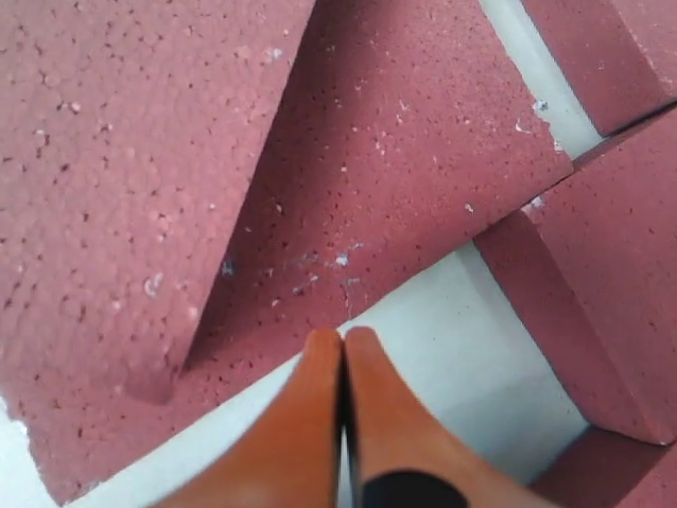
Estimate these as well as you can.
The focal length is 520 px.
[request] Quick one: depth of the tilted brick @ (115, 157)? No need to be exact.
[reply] roughly 6 inches
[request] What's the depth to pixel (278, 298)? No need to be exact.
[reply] roughly 7 inches
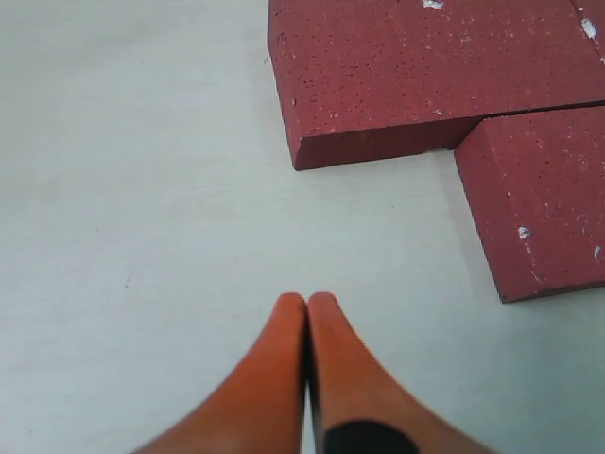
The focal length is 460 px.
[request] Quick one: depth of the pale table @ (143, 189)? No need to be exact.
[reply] roughly 13 inches
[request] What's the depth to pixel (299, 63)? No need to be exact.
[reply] roughly 13 inches
